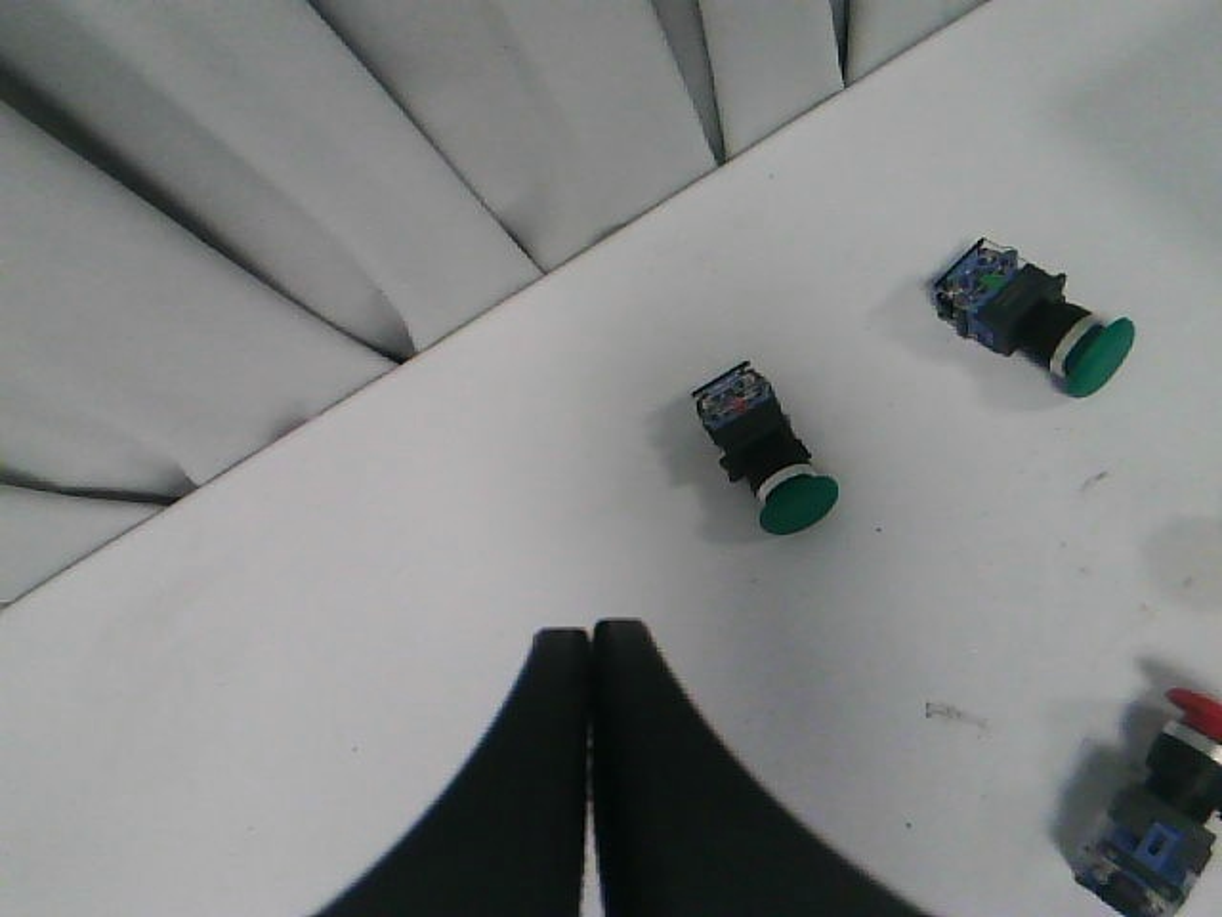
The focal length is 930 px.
the green cap located at 804,497 grasp width ... 4 cm
